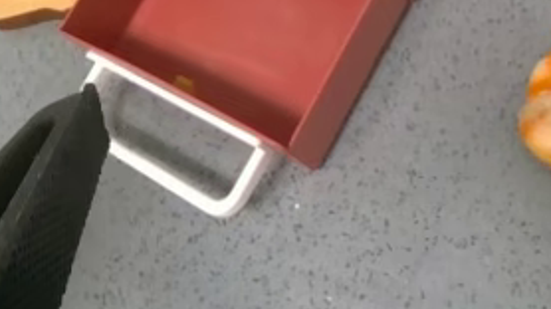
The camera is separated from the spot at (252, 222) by 42.8 centimeters.
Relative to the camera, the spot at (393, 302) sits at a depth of 38.4 centimeters.
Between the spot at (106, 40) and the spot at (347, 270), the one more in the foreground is the spot at (347, 270).
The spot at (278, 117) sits 43.6 centimeters from the camera.
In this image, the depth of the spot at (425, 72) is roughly 41.4 centimeters.
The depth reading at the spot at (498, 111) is 39.1 centimeters.
